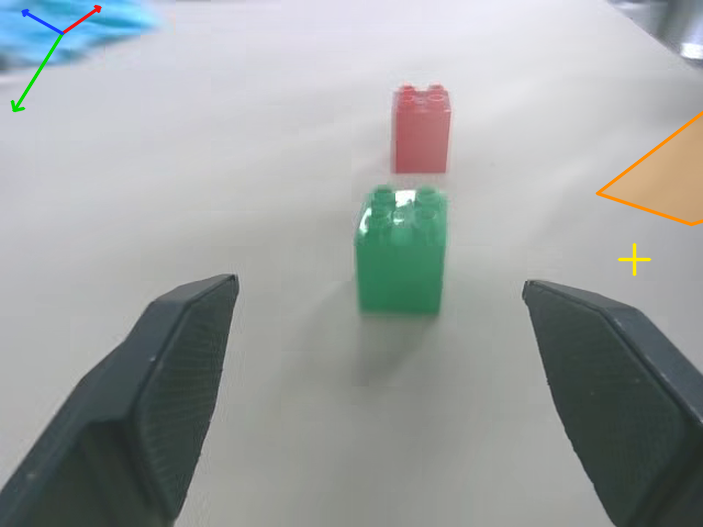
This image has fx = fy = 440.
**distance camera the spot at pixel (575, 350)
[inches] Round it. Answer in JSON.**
{"result_in": 3}

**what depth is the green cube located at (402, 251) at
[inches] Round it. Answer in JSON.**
{"result_in": 6}

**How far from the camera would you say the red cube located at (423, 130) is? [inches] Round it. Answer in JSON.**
{"result_in": 10}

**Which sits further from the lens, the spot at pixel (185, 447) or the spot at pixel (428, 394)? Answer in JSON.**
{"result": "spot at pixel (428, 394)"}

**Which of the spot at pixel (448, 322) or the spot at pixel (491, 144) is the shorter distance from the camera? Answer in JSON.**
{"result": "spot at pixel (448, 322)"}

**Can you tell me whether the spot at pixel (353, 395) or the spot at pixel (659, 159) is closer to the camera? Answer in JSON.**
{"result": "spot at pixel (353, 395)"}

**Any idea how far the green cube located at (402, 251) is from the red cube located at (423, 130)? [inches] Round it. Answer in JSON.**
{"result_in": 5}

